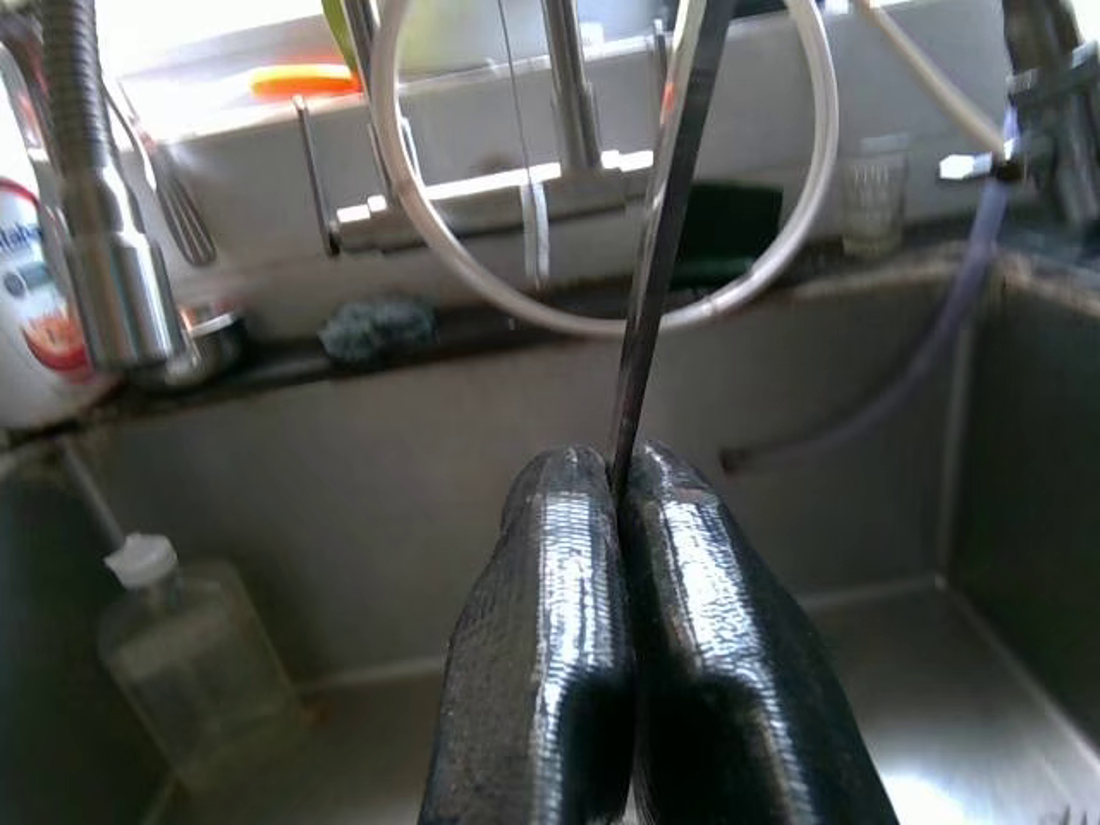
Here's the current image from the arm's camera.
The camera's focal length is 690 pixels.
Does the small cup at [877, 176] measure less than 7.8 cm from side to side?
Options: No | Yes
Yes
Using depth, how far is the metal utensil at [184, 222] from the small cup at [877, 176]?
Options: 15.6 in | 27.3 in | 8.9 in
15.6 in
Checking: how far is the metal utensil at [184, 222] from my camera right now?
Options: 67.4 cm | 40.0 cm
40.0 cm
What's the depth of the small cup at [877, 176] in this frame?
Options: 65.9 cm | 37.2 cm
37.2 cm
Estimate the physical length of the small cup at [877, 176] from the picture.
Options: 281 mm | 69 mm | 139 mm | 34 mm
69 mm
